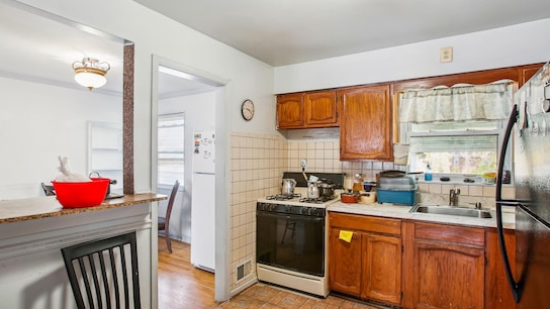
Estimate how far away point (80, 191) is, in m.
1.510
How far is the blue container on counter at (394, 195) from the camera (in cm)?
286.9
